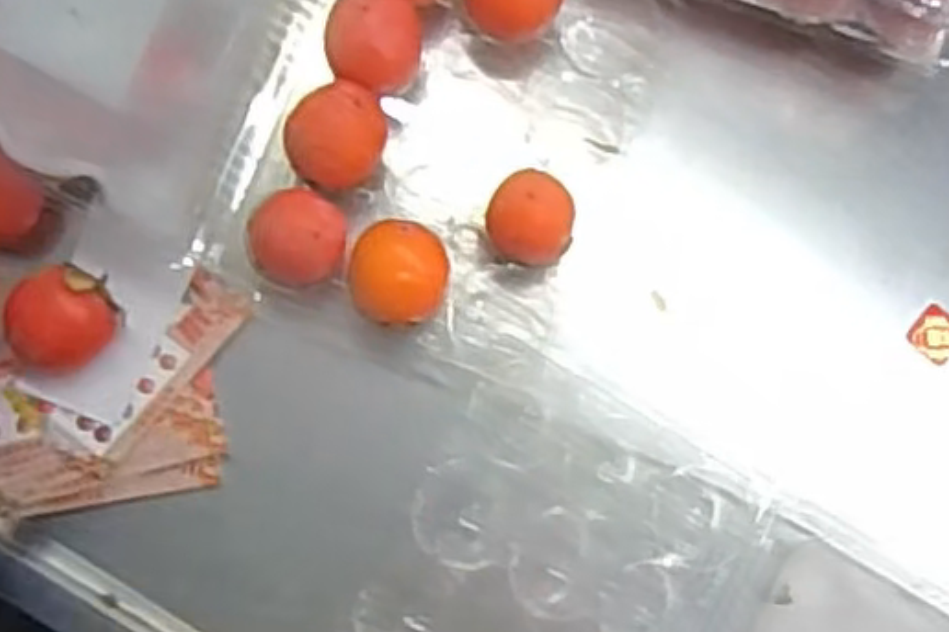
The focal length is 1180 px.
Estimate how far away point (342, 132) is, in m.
0.504
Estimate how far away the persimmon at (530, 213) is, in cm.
52.6
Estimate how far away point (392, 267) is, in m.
0.497
